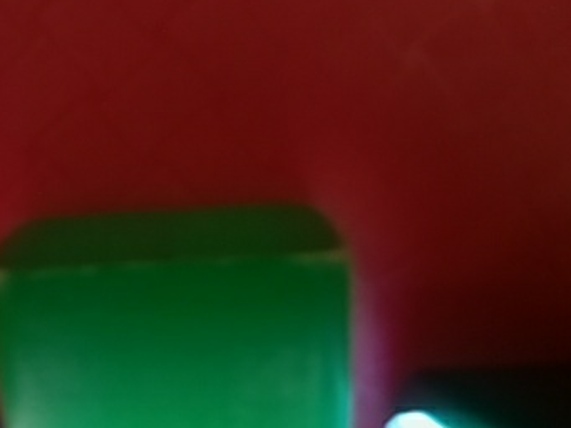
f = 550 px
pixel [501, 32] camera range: 6.7 centimeters
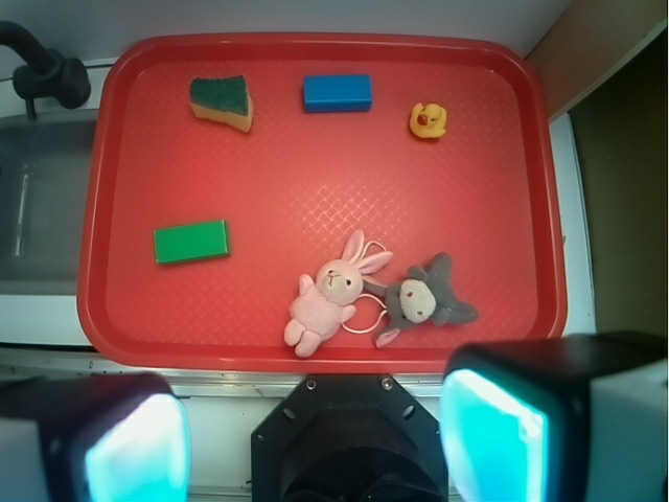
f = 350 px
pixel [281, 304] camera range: 27.9 centimeters
